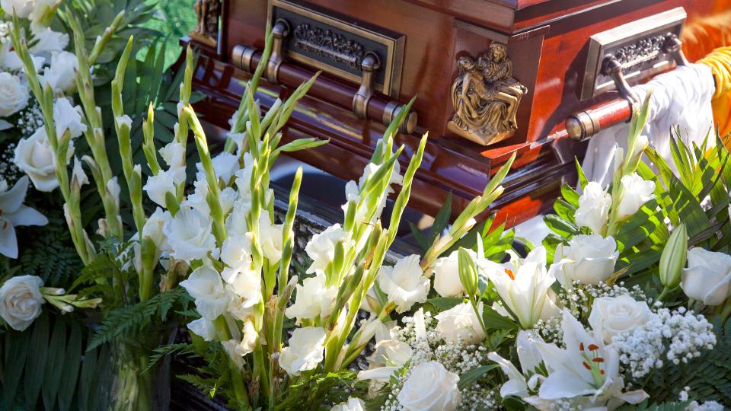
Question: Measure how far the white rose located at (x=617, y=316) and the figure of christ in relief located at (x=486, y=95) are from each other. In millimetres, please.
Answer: That's roughly 687 millimetres.

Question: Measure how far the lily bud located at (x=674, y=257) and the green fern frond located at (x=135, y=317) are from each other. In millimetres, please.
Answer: That's roughly 805 millimetres.

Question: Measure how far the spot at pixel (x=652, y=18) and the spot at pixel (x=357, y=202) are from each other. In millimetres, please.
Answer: That's roughly 1009 millimetres.

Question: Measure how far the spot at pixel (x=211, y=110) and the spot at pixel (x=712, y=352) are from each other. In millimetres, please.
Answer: That's roughly 1361 millimetres.

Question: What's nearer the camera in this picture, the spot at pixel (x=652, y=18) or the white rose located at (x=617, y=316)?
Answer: It's the white rose located at (x=617, y=316).

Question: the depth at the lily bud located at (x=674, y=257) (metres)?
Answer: Approximately 1.697 metres.

